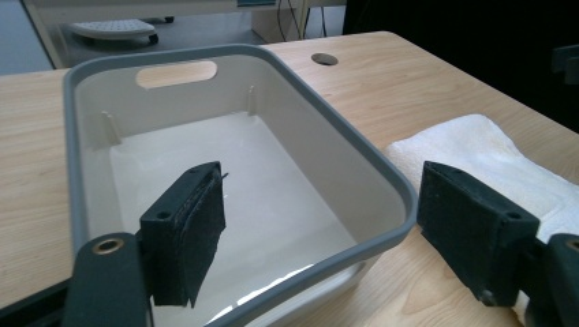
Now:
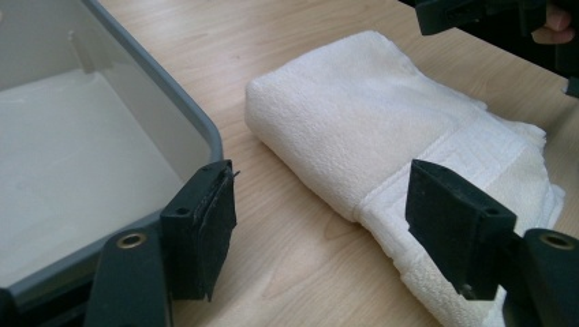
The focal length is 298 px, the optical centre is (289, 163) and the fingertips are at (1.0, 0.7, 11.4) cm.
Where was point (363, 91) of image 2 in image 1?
[480, 164]
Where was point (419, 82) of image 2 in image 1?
[522, 162]
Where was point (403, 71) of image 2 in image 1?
[507, 151]
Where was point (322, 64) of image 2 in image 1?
[447, 138]
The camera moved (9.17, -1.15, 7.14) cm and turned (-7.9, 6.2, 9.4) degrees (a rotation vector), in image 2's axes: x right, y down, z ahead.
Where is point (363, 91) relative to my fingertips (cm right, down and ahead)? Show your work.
Same point in image 1: (480, 164)
Lens distortion: small
Corrected for the turn = (480, 164) rotated by (7.9, -6.2, -9.4) degrees = (434, 97)
Disparity in x = 434 − 363 = 71 px
Pixels from centre = 434 − 289 = 145 px
Depth = (focal length × move right − pixels from centre × move ahead) ÷ disparity = (298 × 9.17 − 145 × 7.14) ÷ 71 = (2732.66 − 1035.3) ÷ 71 = 1697.36 ÷ 71 = 23.9 cm
Right of the camera = (x − centre x) × depth ÷ focal length = (363 − 289) × 23.9 ÷ 298 = 5.9 cm
Down from the camera = (y − centre y) × depth ÷ focal length = (91 − 163) × 23.9 ÷ 298 = -5.8 cm
Offset = (right, down, depth) − fingertips = (5.9, -5.8, 23.9) − (1.0, 0.7, 11.4) = (4.9, -6.5, 12.5) cm
Would closing now pinch that exact spot? no
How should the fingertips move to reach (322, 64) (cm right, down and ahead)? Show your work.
Same point in image 1: (447, 138)
Lens distortion: small
Corrected for the turn = (447, 138) rotated by (7.9, -6.2, -9.4) degrees = (402, 76)
Disparity in x = 402 − 322 = 80 px
Pixels from centre = 402 − 289 = 113 px
Depth = (focal length × move right − pixels from centre × move ahead) ÷ disparity = (298 × 9.17 − 113 × 7.14) ÷ 80 = (2732.66 − 806.82) ÷ 80 = 1925.84 ÷ 80 = 24.1 cm
Right of the camera = (x − centre x) × depth ÷ focal length = (322 − 289) × 24.1 ÷ 298 = 2.7 cm
Down from the camera = (y − centre y) × depth ÷ focal length = (64 − 163) × 24.1 ÷ 298 = -8.0 cm
Offset = (right, down, depth) − fingertips = (2.7, -8.0, 24.1) − (1.0, 0.7, 11.4) = (1.7, -8.7, 12.7) cm
Would closing now pinch that exact spot? no
